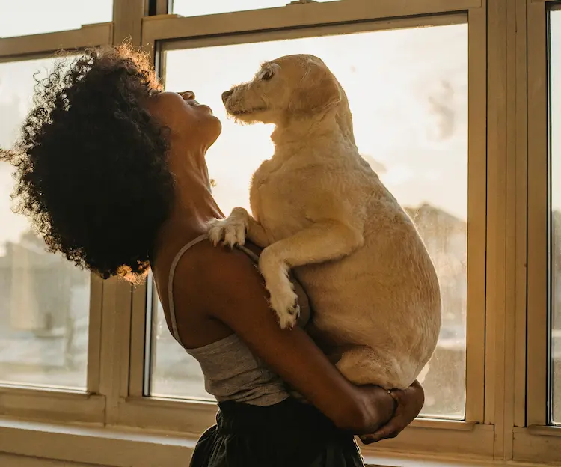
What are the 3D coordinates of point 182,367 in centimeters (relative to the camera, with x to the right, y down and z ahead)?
(-33, 44, 216)

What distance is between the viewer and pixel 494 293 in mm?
1768

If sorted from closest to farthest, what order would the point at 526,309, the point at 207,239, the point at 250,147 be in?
the point at 207,239
the point at 526,309
the point at 250,147

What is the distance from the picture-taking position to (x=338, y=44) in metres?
2.00

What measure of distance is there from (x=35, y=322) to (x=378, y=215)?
165 centimetres

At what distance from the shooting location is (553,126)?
1.79 metres

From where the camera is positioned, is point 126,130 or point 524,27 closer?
point 126,130

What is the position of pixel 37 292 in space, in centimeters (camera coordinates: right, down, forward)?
(-90, 22, 239)

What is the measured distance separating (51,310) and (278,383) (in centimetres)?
142

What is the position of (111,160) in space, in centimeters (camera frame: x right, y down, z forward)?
(-32, -14, 123)

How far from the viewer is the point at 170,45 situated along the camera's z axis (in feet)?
7.20

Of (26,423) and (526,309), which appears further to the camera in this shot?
(26,423)

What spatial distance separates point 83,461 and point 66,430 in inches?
5.5

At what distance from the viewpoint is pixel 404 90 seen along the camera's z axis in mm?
1951

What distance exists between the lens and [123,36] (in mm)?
2211

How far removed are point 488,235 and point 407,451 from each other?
649 mm

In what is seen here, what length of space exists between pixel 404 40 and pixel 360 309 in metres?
1.07

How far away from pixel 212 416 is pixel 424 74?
1.23 meters

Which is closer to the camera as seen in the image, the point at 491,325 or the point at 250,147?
the point at 491,325

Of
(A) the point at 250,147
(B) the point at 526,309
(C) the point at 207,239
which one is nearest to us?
(C) the point at 207,239

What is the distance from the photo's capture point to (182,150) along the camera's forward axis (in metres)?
1.37

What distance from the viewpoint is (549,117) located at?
179cm

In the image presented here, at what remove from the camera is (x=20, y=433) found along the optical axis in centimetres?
213
